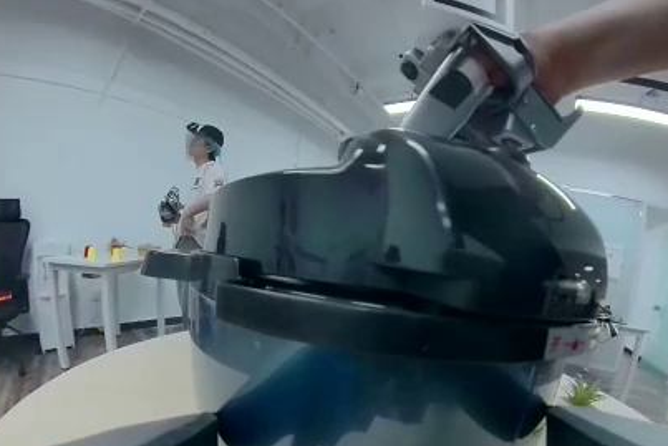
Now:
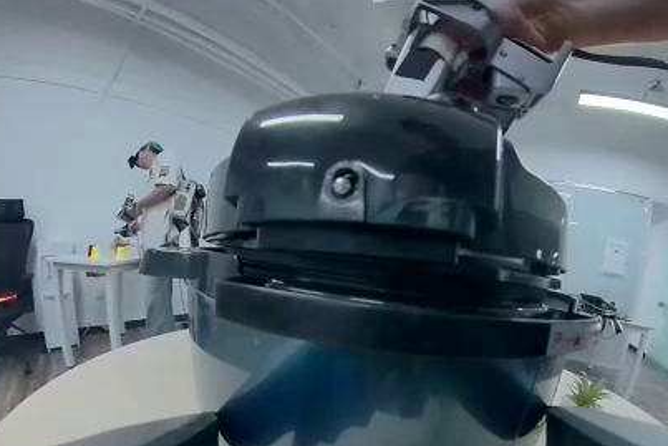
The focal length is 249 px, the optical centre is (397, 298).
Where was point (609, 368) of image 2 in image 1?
[604, 371]
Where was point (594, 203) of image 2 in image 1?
[589, 207]
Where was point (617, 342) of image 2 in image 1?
[613, 345]
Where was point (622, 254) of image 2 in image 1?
[617, 258]
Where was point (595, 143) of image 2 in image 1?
[591, 148]
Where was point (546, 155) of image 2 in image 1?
[541, 159]
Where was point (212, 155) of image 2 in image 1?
hidden
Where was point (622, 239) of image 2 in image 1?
[617, 243]
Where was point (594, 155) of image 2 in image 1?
[589, 159]
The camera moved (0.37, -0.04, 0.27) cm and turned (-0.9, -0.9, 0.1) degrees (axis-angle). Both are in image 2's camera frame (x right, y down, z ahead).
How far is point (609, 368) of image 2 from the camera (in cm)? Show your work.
In image 1: (604, 371)
Lens distortion: too large to triangulate
Depth by eye ≈ 283.0 cm
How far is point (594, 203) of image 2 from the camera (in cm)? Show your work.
In image 1: (589, 207)
Lens distortion: too large to triangulate
Depth by eye ≈ 288.2 cm
